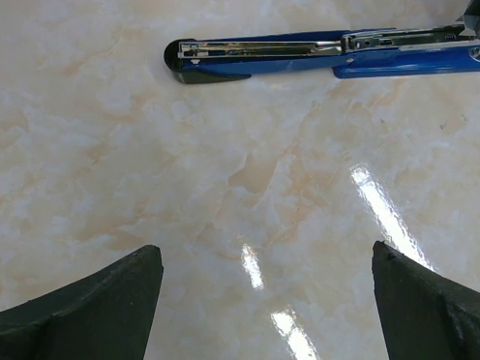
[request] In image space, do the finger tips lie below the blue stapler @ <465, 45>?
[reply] yes
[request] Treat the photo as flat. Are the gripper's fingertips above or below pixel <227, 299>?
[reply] above
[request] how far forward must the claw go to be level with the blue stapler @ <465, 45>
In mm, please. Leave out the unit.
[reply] 224
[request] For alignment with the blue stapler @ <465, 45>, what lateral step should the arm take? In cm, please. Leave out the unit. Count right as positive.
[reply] 16.6
